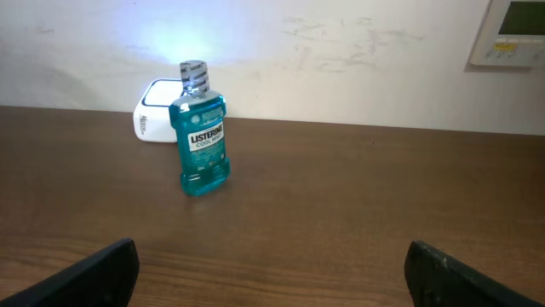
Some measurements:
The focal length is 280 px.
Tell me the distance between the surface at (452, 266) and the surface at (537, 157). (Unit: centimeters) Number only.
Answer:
62.8
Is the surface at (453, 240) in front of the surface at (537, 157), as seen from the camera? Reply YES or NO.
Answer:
YES
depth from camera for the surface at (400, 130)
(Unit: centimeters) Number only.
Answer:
59.7
